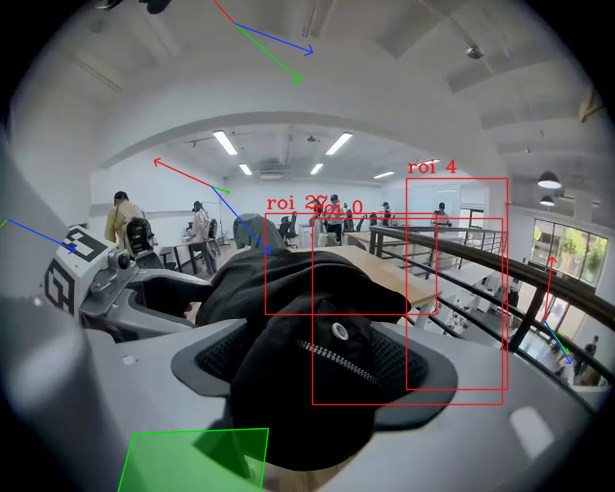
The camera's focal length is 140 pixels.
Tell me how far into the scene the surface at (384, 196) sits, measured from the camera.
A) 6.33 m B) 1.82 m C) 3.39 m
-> A
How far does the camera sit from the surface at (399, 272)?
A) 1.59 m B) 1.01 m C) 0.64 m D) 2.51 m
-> B
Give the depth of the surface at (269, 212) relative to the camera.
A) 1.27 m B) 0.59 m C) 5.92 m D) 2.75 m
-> C
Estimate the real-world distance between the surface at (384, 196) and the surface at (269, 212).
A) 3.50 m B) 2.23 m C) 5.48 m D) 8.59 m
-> C
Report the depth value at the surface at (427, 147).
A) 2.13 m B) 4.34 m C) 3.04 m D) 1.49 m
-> D
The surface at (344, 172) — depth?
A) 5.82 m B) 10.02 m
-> A
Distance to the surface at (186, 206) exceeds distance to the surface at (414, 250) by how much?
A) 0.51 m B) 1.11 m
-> B
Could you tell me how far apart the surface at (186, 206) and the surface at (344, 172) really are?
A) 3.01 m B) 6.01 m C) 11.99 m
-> B
